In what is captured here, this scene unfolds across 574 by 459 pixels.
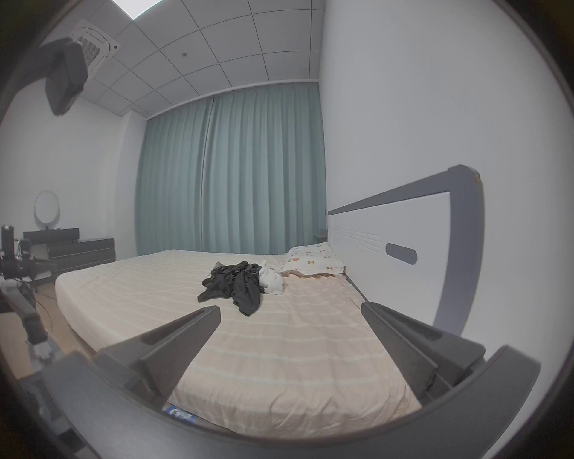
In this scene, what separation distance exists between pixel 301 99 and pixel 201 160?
175.5 centimetres

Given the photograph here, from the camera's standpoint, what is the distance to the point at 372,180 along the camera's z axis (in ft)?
1.929

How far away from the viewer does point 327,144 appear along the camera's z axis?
1.643m

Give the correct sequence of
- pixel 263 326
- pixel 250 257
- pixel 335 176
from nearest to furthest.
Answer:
pixel 263 326 → pixel 335 176 → pixel 250 257

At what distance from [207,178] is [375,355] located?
2.455 meters

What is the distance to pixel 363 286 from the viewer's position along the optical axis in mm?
634

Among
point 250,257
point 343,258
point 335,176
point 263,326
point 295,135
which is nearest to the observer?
point 263,326

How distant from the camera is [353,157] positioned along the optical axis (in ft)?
2.634

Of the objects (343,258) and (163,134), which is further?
(163,134)

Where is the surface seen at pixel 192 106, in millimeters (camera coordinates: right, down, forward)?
(-1649, -2166, 2002)

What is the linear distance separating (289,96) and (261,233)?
2.077 metres

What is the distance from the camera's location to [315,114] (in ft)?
6.143

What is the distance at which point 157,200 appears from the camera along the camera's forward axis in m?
2.130

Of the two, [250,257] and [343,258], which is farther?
[250,257]

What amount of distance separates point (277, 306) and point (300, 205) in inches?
59.32

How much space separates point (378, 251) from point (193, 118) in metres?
3.113

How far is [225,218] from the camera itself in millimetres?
2041

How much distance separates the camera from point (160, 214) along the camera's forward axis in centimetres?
213.7

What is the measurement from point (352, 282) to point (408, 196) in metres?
0.571

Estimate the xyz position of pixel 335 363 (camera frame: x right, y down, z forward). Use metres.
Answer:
(0.126, 0.340, 0.307)

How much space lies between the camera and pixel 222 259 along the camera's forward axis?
1.410m

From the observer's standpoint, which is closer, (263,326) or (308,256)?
(263,326)

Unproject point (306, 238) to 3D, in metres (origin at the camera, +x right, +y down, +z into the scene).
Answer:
(0.260, 0.117, 1.993)
